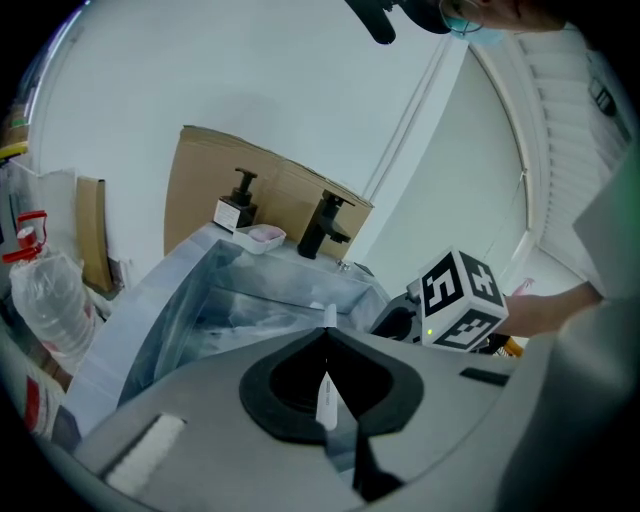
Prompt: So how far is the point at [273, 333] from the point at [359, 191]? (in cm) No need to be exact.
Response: 47cm

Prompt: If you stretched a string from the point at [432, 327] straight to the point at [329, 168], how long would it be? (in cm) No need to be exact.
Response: 44cm

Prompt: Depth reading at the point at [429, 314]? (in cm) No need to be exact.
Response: 12cm

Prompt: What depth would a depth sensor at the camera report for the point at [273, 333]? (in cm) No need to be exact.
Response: 29cm

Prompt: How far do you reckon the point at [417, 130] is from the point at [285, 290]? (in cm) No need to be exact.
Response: 66cm

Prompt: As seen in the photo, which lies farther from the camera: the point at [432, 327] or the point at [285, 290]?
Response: The point at [285, 290]

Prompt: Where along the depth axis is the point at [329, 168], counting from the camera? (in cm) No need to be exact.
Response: 41cm

